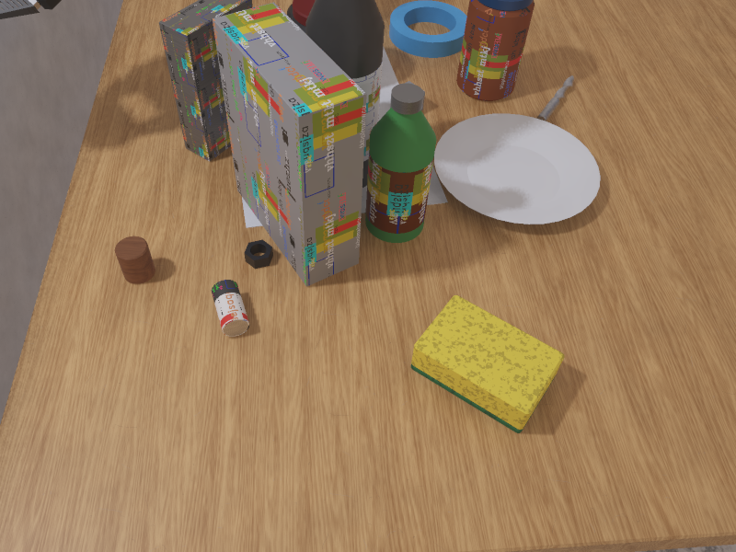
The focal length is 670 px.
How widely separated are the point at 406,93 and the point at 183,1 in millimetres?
575

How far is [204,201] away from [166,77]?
9.76 inches

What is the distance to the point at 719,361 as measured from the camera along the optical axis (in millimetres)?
644

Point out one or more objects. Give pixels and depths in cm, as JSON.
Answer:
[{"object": "cylinder", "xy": [135, 259], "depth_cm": 64.7}, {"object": "battery", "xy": [230, 308], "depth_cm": 62.8}, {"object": "bottle", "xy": [399, 167], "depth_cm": 64.2}]

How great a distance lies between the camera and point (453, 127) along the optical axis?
0.822 m

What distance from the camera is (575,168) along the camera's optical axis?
0.796 meters

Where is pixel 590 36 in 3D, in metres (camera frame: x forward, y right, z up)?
(1.008, 0.332, 0.358)

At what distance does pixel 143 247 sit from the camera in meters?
0.654

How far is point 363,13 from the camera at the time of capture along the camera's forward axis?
61.9 centimetres

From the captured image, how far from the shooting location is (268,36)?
587 mm

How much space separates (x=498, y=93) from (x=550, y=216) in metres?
0.227

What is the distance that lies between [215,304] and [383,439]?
20.4 centimetres

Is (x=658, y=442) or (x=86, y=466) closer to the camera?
(x=86, y=466)

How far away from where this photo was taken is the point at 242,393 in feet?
1.972

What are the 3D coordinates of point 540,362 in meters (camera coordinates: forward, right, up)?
(0.590, 0.151, -0.075)

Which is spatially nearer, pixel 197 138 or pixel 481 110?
pixel 197 138

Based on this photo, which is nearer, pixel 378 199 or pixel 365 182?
pixel 378 199

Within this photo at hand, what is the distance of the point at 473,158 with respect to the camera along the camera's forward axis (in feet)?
2.663
